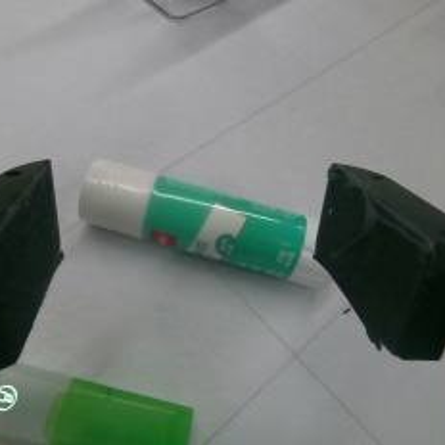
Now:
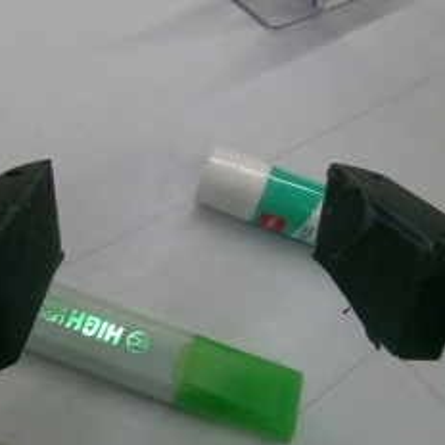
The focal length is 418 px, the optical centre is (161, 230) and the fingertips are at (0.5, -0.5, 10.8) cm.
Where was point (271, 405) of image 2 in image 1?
out of view
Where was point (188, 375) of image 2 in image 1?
[61, 430]
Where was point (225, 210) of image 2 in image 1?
[114, 228]
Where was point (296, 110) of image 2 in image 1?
[200, 107]
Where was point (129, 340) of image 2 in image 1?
out of view
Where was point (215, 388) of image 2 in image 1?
[91, 442]
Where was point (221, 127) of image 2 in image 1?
[118, 134]
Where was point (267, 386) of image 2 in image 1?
[150, 431]
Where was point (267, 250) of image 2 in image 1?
[167, 268]
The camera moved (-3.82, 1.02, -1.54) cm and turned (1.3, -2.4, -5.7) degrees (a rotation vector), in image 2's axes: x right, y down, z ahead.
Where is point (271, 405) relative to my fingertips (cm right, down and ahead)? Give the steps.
Match in image 1: out of view, so can't triangulate
Depth ≈ 13.2 cm
Right of the camera = (x − centre x) × depth ÷ focal length = (271 − 161) × 13.2 ÷ 418 = 3.5 cm
Down from the camera = (y − centre y) × depth ÷ focal length = (405 − 230) × 13.2 ÷ 418 = 5.5 cm
From the fingertips = (right, down, depth) − fingertips = (3.5, 5.5, 13.2) − (0.5, -0.5, 10.8) = (3.0, 6.0, 2.4) cm
Between the fingers? no
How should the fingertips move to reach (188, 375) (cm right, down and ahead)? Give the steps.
Match in image 1: (61, 430)
Lens distortion: small
Without the rotation = (61, 430) rotated by (-1.3, 2.4, 5.7) degrees = (59, 430)
Disparity in x = 59 − 188 = -129 px
Pixels from centre = 59 − 161 = -102 px
Depth = (focal length × move right − pixels from centre × move ahead) ÷ disparity = (418 × (-3.82) − (-102) × (-1.54)) ÷ (-129) = (-1596.76 − 157.08) ÷ (-129) = -1753.84 ÷ (-129) = 13.6 cm
Right of the camera = (x − centre x) × depth ÷ focal length = (188 − 161) × 13.6 ÷ 418 = 0.9 cm
Down from the camera = (y − centre y) × depth ÷ focal length = (375 − 230) × 13.6 ÷ 418 = 4.7 cm
From the fingertips = (right, down, depth) − fingertips = (0.9, 4.7, 13.6) − (0.5, -0.5, 10.8) = (0.4, 5.2, 2.8) cm
Between the fingers? no
